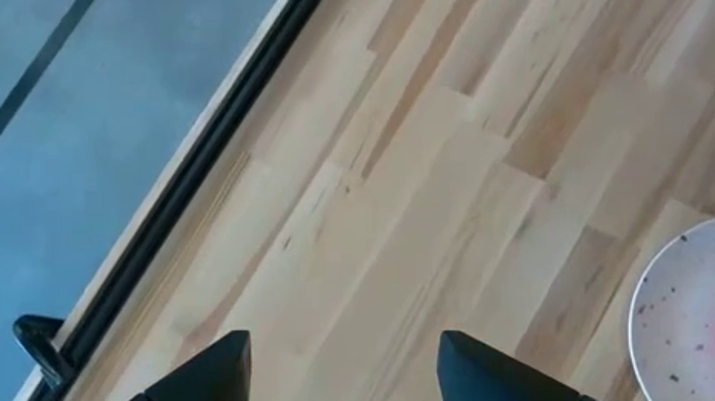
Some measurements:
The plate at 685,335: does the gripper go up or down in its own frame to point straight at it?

Down.

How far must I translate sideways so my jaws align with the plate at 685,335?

27.5 centimetres right.

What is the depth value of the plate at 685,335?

37.6 centimetres.

